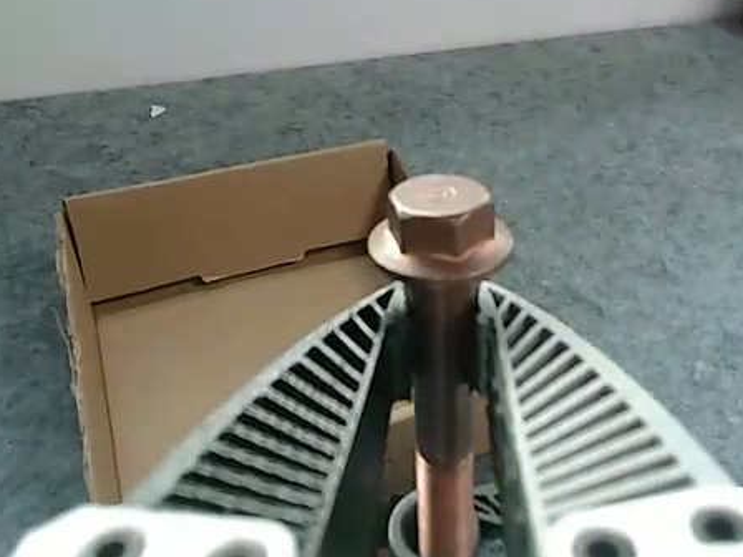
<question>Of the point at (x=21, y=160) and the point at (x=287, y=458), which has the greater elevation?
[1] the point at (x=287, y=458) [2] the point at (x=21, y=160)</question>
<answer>[1] the point at (x=287, y=458)</answer>
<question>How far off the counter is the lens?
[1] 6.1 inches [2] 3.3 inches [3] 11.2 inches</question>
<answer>[3] 11.2 inches</answer>
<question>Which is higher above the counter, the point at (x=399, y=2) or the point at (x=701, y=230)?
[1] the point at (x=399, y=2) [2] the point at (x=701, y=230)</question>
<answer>[1] the point at (x=399, y=2)</answer>
